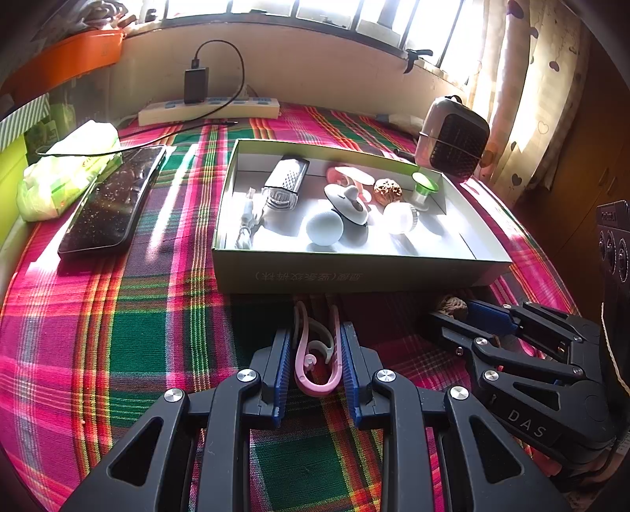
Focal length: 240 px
- What's the distance to the spot at pixel (327,196) from the camera position?
- 18.8 centimeters
- depth from camera for the desk near (118,335)
- 10.1 centimeters
- Where along the depth axis is the spot at pixel (324,267), counting from the camera?
- 12.7 centimeters
- Along the viewing direction, how far away is the pink hook near (319,388)?
- 10.0 centimeters
- The spot at pixel (325,450) or the spot at pixel (293,288): which one is farther away from the camera?
- the spot at pixel (293,288)
- How do the spot at pixel (310,100) and the spot at pixel (120,165) compare, which is closer to the camera?
- the spot at pixel (120,165)
- How far is the spot at pixel (282,82) from where the picture was taken?
- 41.7 centimeters
